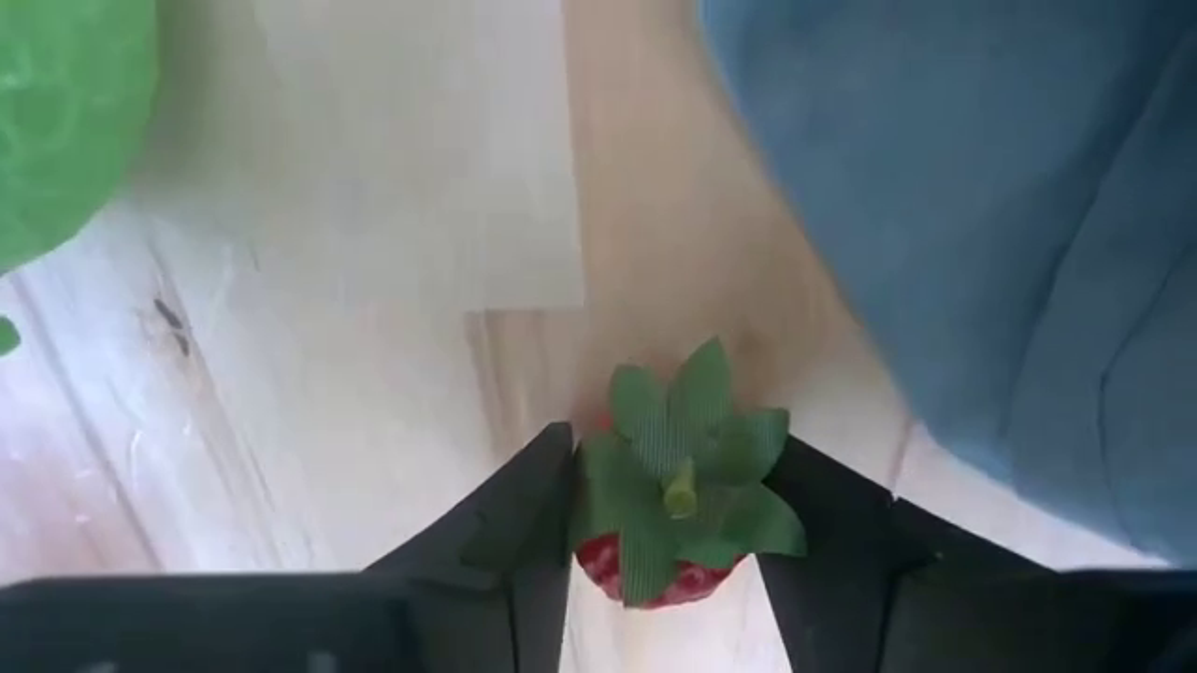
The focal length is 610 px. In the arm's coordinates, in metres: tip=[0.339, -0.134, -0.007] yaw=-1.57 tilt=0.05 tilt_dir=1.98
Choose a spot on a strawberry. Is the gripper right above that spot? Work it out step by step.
Strawberry: pixel (679, 513)
Spot straight below the gripper: (659, 444)
Offset right in the picture ~ 0.002 m
Offset up in the picture ~ 0.004 m
Picture right, in the arm's axes = (cos(yaw), sin(yaw)) = (cos(-1.57), sin(-1.57)) = (0.001, -1.000)
Picture up, in the arm's axes = (-sin(yaw), cos(yaw)) = (1.000, 0.001)
Move = offset right * picture right + offset up * picture up = 0.002 * (0.001, -1.000) + 0.004 * (1.000, 0.001) = (0.004, -0.002) m
New position = tip + move = (0.339, -0.134) + (0.004, -0.002) = (0.343, -0.136) m
Length of the move = sqrt(0.004**2 + (-0.002)**2) = 0.004 m
Lined up (within 0.02 m)? 0.004 < 0.02, so yes
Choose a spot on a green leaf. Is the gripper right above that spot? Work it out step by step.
Green leaf: pixel (638, 393)
Spot straight below the gripper: (659, 444)
Offset right in the picture ~ -0.004 m
Offset up in the picture ~ 0.015 m
Picture right, in the arm's axes = (cos(yaw), sin(yaw)) = (cos(-1.57), sin(-1.57)) = (0.001, -1.000)
Picture up, in the arm's axes = (-sin(yaw), cos(yaw)) = (1.000, 0.001)
Move = offset right * picture right + offset up * picture up = -0.004 * (0.001, -1.000) + 0.015 * (1.000, 0.001) = (0.015, 0.004) m
New position = tip + move = (0.339, -0.134) + (0.015, 0.004) = (0.354, -0.130) m
Length of the move = sqrt(0.015**2 + 0.004**2) = 0.016 m
Lined up (within 0.02 m)? 0.016 < 0.02, so yes
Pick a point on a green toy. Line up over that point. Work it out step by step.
Green toy: pixel (77, 43)
Spot straight below the gripper: (659, 444)
Offset right in the picture ~ -0.065 m
Offset up in the picture ~ 0.063 m
Picture right, in the arm's axes = (cos(yaw), sin(yaw)) = (cos(-1.57), sin(-1.57)) = (0.001, -1.000)
Picture up, in the arm's axes = (-sin(yaw), cos(yaw)) = (1.000, 0.001)
Move = offset right * picture right + offset up * picture up = -0.065 * (0.001, -1.000) + 0.063 * (1.000, 0.001) = (0.063, 0.065) m
New position = tip + move = (0.339, -0.134) + (0.063, 0.065) = (0.402, -0.069) m
Length of the move = sqrt(0.063**2 + 0.065**2) = 0.091 m
Lined up to begin with (within 0.02 m)? 0.091 >= 0.02, so no
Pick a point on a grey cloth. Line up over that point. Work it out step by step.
Grey cloth: pixel (969, 124)
Spot straight below the gripper: (659, 444)
Offset right in the picture ~ 0.040 m
Offset up in the picture ~ 0.055 m
Picture right, in the arm's axes = (cos(yaw), sin(yaw)) = (cos(-1.57), sin(-1.57)) = (0.001, -1.000)
Picture up, in the arm's axes = (-sin(yaw), cos(yaw)) = (1.000, 0.001)
Move = offset right * picture right + offset up * picture up = 0.040 * (0.001, -1.000) + 0.055 * (1.000, 0.001) = (0.055, -0.040) m
New position = tip + move = (0.339, -0.134) + (0.055, -0.040) = (0.394, -0.174) m
Length of the move = sqrt(0.055**2 + (-0.040)**2) = 0.068 m
Lined up to begin with (within 0.02 m)? 0.068 >= 0.02, so no
